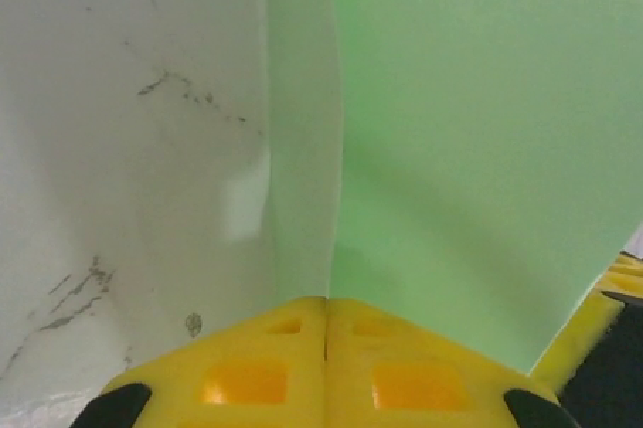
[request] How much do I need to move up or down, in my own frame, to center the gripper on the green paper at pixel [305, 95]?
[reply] Up: 2.9 centimetres
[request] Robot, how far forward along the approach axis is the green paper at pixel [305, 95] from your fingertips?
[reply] About 3.4 centimetres
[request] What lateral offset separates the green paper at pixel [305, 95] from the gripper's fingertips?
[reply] Left: 0.5 centimetres
